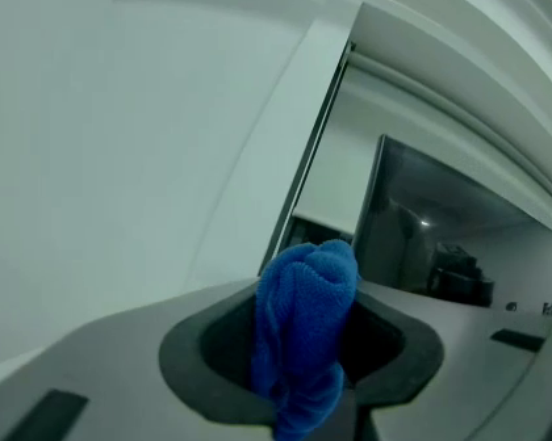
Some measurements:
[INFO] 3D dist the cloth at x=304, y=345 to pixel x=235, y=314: 3.6 centimetres
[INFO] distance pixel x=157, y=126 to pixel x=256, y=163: 21.9 centimetres
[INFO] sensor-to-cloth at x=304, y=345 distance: 9.0 centimetres
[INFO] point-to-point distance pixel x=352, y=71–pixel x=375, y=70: 8.3 centimetres
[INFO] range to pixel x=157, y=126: 32.7 centimetres
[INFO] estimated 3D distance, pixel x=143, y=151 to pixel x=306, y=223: 41.0 centimetres
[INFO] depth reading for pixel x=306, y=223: 52.7 centimetres
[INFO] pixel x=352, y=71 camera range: 53.6 centimetres
